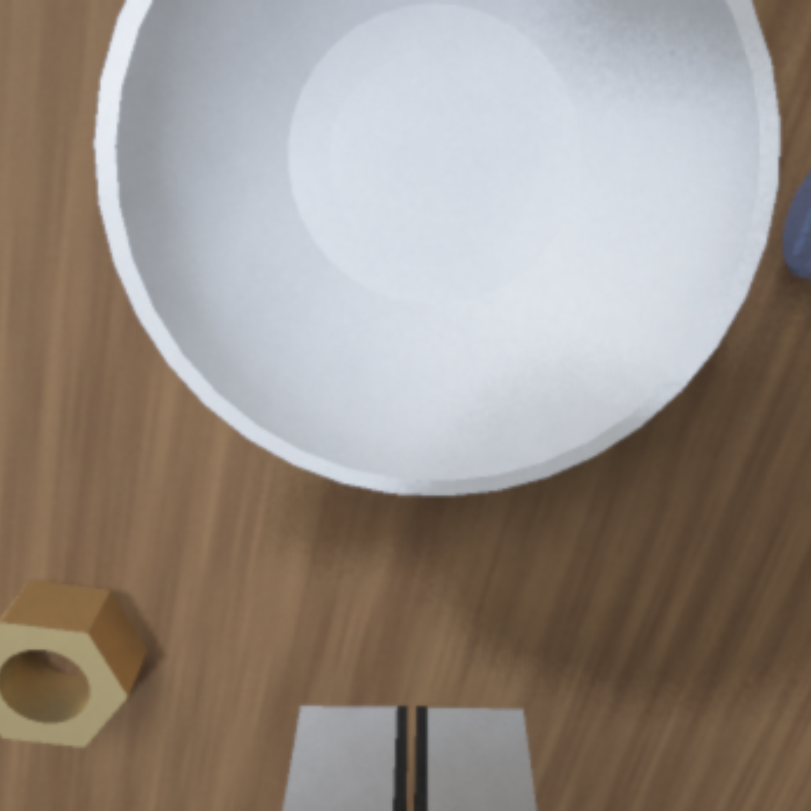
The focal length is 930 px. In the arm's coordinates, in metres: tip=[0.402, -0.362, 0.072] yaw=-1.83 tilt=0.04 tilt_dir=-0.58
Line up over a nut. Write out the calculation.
Nut: at (43, 690)
Spot straight below the gripper: (411, 489)
Gap right in the image ~ -0.086 m
Gap up in the image ~ -0.050 m
Image right, in the arm's axes = (cos(yaw), sin(yaw)) = (cos(-1.83), sin(-1.83)) = (-0.256, -0.967)
Image up, in the arm's axes = (-sin(yaw), cos(yaw)) = (0.967, -0.256)
Move = gap right * image right + gap up * image up = -0.086 * (-0.256, -0.967) + (-0.050) * (0.967, -0.256) = (-0.026, 0.096) m
Target = tip + move = (0.402, -0.362) + (-0.026, 0.096) = (0.376, -0.266) m
Distance to move = sqrt((-0.026)**2 + 0.096**2) = 0.099 m
Lined up already (within 0.02 m)? 0.099 >= 0.02, so no
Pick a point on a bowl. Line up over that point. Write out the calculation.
Bowl: at (438, 218)
Spot straight below the gripper: (411, 489)
Gap right in the image ~ 0.004 m
Gap up in the image ~ 0.061 m
Image right, in the arm's axes = (cos(yaw), sin(yaw)) = (cos(-1.83), sin(-1.83)) = (-0.256, -0.967)
Image up, in the arm's axes = (-sin(yaw), cos(yaw)) = (0.967, -0.256)
Move = gap right * image right + gap up * image up = 0.004 * (-0.256, -0.967) + 0.061 * (0.967, -0.256) = (0.058, -0.019) m
Target = tip + move = (0.402, -0.362) + (0.058, -0.019) = (0.460, -0.381) m
Distance to move = sqrt(0.058**2 + (-0.019)**2) = 0.061 m
Lined up already (within 0.02 m)? 0.061 >= 0.02, so no
